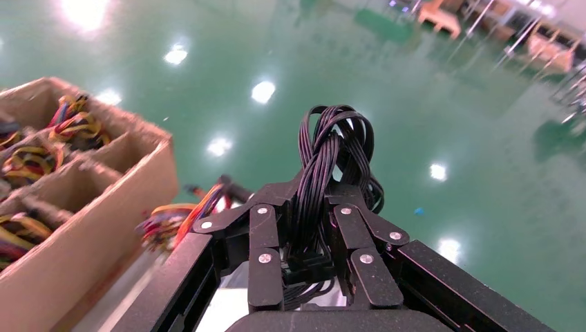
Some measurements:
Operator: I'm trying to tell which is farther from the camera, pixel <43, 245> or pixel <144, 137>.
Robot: pixel <144, 137>
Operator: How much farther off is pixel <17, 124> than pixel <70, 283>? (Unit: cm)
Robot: 6.4
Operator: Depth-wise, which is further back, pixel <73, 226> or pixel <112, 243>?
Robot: pixel <112, 243>
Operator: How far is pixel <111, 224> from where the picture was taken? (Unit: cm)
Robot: 45.2
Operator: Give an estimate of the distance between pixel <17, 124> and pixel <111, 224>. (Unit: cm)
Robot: 23.2
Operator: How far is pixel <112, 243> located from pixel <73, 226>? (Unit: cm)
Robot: 9.1
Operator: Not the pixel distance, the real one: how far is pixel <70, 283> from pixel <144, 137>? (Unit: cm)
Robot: 25.2
